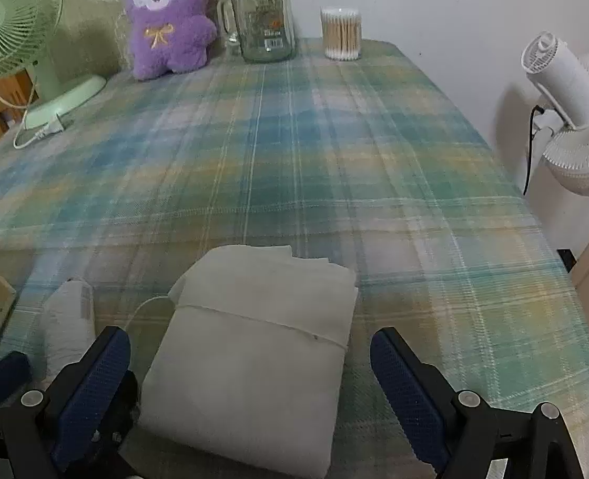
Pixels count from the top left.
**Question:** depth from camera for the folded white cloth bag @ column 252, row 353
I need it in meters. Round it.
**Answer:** 0.11

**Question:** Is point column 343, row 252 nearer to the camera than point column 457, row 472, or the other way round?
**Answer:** point column 457, row 472

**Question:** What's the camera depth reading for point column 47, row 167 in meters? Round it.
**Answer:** 0.28

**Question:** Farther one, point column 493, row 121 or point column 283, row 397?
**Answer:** point column 493, row 121

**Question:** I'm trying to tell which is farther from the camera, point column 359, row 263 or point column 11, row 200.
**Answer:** point column 11, row 200

